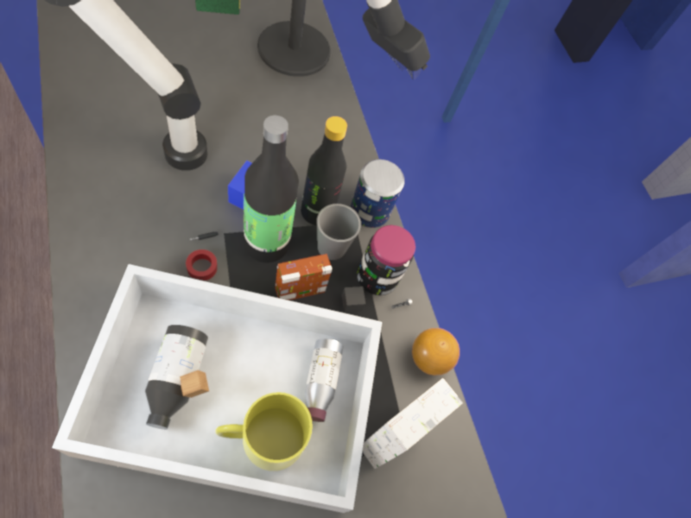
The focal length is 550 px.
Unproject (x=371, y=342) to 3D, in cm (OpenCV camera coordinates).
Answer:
(3.9, 12.2, 80.9)

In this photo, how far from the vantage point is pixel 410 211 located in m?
2.115

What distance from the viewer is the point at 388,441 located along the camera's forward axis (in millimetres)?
685

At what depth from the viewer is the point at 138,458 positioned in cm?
68.9

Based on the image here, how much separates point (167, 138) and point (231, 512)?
613mm

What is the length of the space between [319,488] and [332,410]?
10.9 centimetres

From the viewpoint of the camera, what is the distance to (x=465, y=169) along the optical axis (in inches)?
88.81

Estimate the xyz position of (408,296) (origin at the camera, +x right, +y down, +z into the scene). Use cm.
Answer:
(10.8, 6.4, 93.9)

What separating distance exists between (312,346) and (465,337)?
1.152m

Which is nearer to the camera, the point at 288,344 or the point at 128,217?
the point at 288,344

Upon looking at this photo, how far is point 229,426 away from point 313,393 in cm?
13.2

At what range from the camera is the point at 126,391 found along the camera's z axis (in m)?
0.792

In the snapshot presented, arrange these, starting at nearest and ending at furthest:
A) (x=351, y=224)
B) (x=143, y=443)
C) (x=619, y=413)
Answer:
(x=143, y=443), (x=351, y=224), (x=619, y=413)

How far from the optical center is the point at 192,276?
2.899 ft

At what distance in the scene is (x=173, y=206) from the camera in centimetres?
94.4

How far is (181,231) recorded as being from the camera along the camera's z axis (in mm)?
925

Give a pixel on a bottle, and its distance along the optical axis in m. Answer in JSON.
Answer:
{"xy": [270, 196], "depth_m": 0.755}

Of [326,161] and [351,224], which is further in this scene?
[351,224]
